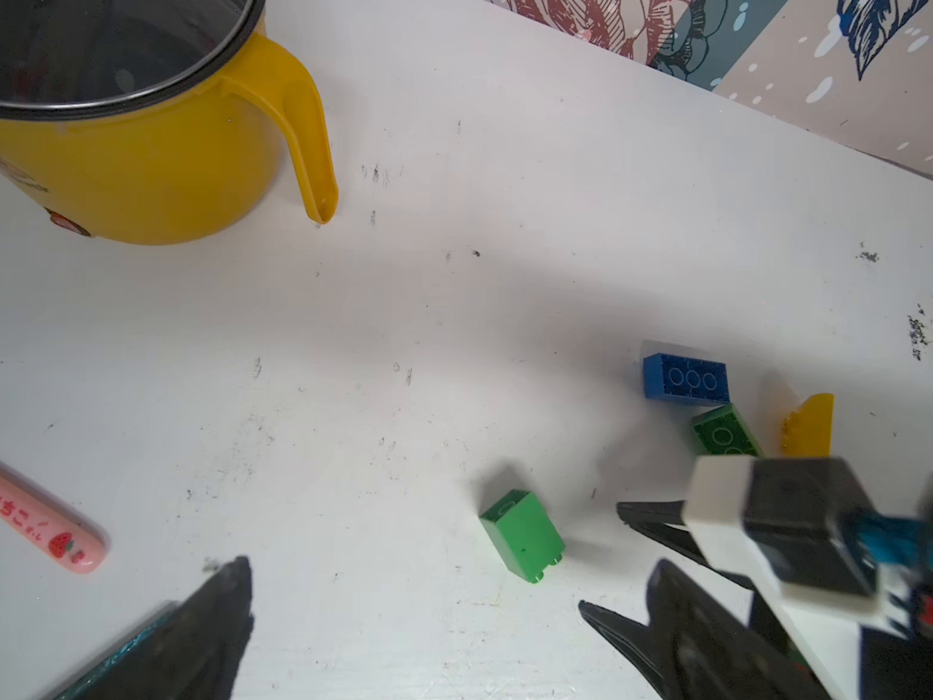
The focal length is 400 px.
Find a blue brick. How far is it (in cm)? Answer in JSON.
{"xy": [682, 380], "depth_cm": 31.6}
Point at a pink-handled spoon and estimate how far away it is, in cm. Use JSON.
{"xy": [28, 514], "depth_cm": 20.5}
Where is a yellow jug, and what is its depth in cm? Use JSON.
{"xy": [144, 166], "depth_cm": 18.9}
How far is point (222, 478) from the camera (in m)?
0.240
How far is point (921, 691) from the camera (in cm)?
14.6
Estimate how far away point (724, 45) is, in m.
0.434
